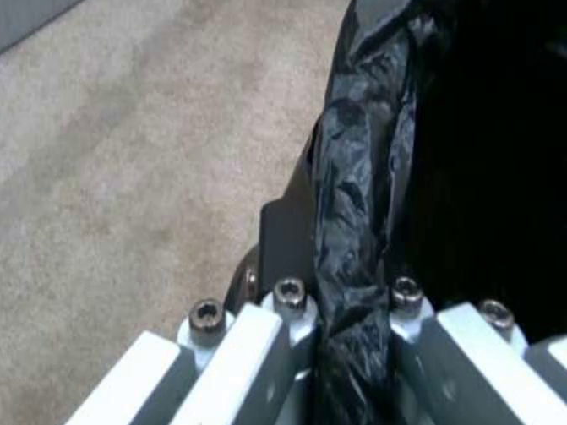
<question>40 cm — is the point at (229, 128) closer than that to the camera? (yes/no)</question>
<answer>No</answer>
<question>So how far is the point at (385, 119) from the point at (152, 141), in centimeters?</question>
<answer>Roughly 47 cm</answer>
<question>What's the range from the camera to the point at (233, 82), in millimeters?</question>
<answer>Roughly 637 mm</answer>
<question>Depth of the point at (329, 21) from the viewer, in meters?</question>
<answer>Roughly 0.82 m</answer>
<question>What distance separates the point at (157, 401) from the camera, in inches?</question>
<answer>Roughly 3 in</answer>
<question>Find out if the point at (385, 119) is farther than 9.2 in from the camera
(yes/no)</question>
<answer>No</answer>
